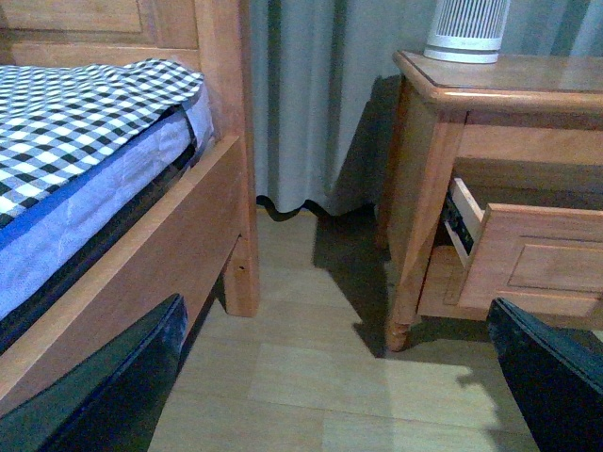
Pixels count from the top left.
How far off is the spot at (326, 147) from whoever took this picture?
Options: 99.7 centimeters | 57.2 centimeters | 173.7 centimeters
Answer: 99.7 centimeters
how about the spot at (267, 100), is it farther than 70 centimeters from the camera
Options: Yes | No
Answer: Yes
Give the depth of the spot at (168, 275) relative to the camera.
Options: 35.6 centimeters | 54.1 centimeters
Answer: 35.6 centimeters
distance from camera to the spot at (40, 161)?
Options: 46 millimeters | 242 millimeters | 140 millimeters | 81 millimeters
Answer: 242 millimeters
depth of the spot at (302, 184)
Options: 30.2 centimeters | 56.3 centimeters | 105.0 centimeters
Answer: 105.0 centimeters
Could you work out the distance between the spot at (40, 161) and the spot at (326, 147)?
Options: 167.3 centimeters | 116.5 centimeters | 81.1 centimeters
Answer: 81.1 centimeters
